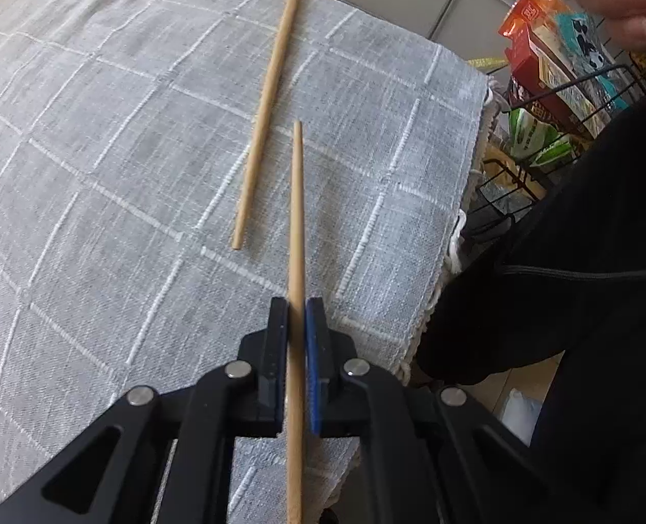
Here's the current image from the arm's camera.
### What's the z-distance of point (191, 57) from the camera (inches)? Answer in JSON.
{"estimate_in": 6.2}

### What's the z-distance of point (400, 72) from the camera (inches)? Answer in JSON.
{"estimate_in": 7.3}

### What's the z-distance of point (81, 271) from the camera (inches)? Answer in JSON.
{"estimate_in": 4.8}

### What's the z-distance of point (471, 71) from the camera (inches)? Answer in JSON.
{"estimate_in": 8.2}

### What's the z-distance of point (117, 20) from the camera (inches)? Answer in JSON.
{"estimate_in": 6.2}

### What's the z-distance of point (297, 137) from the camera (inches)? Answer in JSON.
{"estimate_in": 6.2}

